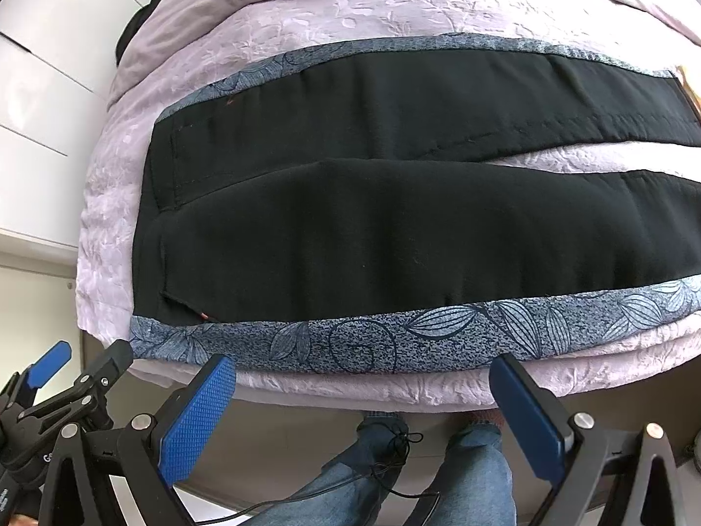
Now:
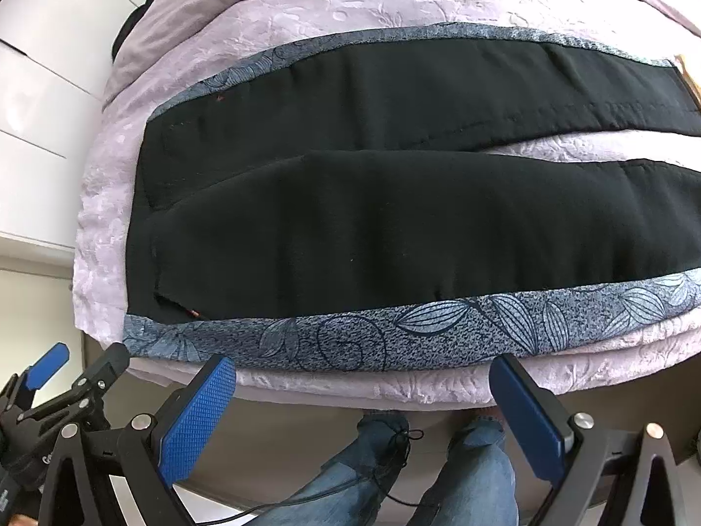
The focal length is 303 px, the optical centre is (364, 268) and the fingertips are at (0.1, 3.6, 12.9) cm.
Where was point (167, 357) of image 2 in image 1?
[175, 359]
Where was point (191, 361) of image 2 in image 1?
[200, 363]
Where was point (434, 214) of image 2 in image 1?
[444, 222]
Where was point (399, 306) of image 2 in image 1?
[410, 311]
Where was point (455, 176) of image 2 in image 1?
[465, 187]
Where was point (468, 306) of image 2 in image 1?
[476, 312]
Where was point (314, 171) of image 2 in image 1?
[329, 178]
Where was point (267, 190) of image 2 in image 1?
[280, 195]
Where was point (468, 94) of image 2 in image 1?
[476, 106]
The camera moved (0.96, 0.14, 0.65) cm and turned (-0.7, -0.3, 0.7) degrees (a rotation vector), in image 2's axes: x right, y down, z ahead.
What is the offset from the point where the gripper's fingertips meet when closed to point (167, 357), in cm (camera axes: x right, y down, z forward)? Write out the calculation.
Same point in image 1: (175, 359)
Lens distortion: too large to triangulate
Estimated depth ≈ 24.8 cm
Right of the camera ≈ -19.8 cm
Down from the camera ≈ 8.9 cm
Offset = (right, down, depth) − fingertips = (-19.8, 8.9, 24.8) − (0.1, 3.6, 12.9) = (-19.9, 5.3, 11.9) cm
Would the fingertips close on that exact spot? no
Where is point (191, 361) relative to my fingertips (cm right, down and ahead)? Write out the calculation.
Same point in image 1: (200, 363)
Lens distortion: too large to triangulate
Estimated depth ≈ 24.6 cm
Right of the camera ≈ -16.6 cm
Down from the camera ≈ 8.9 cm
Offset = (right, down, depth) − fingertips = (-16.6, 8.9, 24.6) − (0.1, 3.6, 12.9) = (-16.7, 5.3, 11.7) cm
Would the fingertips close on that exact spot? no
